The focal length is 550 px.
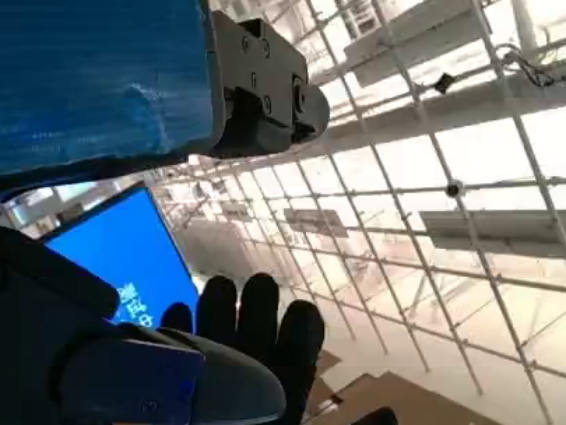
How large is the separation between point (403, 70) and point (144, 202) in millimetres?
2252

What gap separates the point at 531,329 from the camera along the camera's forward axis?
3.343 meters

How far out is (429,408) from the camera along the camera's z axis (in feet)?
11.000

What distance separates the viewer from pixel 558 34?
8.123ft

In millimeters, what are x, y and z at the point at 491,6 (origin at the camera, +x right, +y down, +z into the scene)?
(948, -945, 2670)

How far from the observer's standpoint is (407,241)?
13.199 ft

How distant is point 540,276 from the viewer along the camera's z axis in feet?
10.470

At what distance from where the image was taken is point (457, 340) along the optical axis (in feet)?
12.476

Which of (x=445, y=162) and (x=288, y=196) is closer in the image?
(x=445, y=162)

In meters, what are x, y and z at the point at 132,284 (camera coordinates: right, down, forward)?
(-0.391, 0.186, 1.383)

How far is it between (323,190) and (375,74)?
1.353 metres

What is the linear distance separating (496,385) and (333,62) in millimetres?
2317

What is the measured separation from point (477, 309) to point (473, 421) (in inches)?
30.05

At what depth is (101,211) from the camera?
1.337 metres

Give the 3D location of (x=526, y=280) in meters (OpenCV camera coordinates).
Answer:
(1.379, 0.391, 3.279)

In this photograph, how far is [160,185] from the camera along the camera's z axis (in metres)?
5.631

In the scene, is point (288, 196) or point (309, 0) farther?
point (288, 196)

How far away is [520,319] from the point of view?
3.403 metres

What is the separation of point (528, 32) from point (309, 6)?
1513mm

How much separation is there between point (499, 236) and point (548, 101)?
957 millimetres
